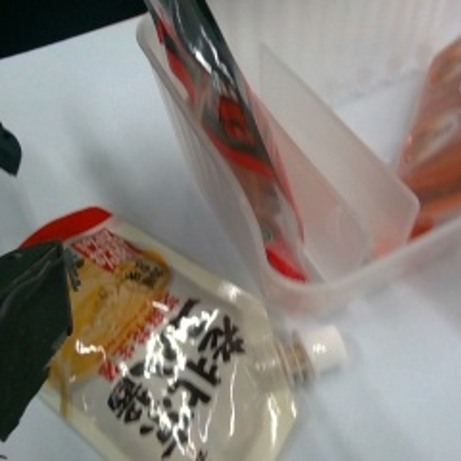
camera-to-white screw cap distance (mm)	174
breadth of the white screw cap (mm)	15
